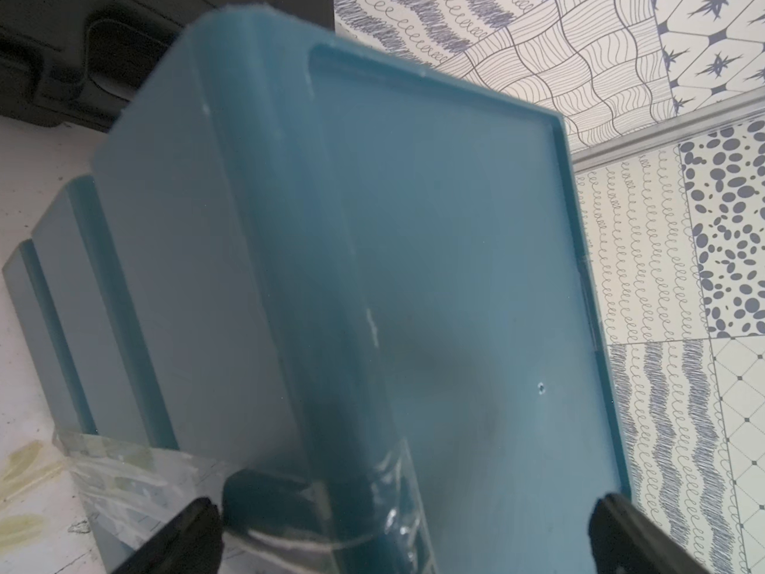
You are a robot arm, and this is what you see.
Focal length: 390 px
Question: am i left of the black case at column 36, row 39
(yes/no)
Answer: no

Question: How far is it, along the gripper's heading, from the fingertips to the black case at column 36, row 39, in mm? Digits only.
Answer: 135

Question: What is the up/down distance the TCP must travel in the tool frame to align with the black case at column 36, row 39, in mm? Digits only. Positive means up.
Answer: +104

